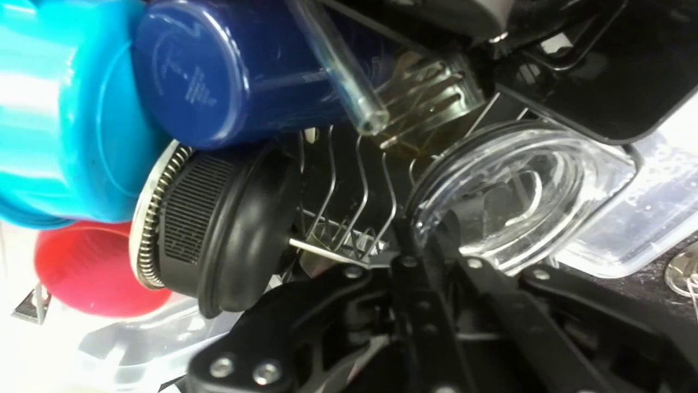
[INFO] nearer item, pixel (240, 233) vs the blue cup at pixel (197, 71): blue cup at pixel (197, 71)
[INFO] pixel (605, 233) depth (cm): 40.9
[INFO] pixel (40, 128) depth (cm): 14.3
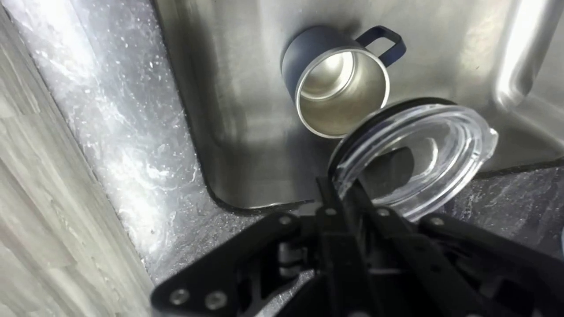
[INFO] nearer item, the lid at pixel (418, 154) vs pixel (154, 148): lid at pixel (418, 154)
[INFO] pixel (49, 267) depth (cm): 140.4
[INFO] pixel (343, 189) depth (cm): 16.2
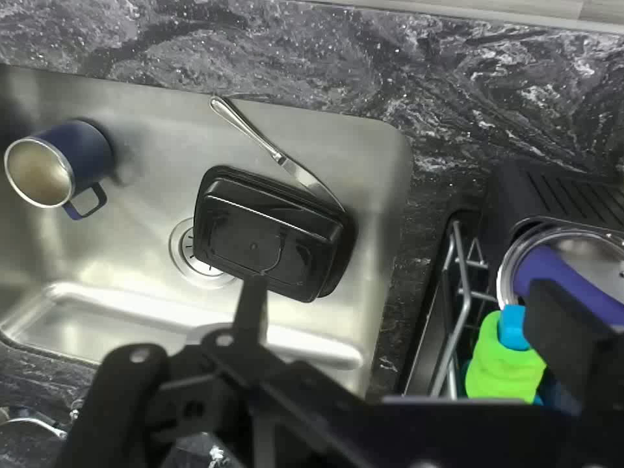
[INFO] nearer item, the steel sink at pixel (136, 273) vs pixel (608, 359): pixel (608, 359)
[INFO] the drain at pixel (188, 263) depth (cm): 72.3
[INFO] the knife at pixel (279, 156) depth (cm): 61.4
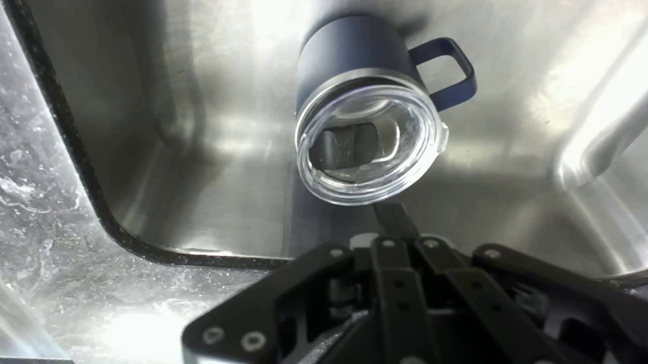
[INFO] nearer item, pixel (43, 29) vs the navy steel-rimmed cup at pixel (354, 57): pixel (43, 29)
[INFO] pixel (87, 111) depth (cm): 19.2
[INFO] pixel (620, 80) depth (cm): 31.7
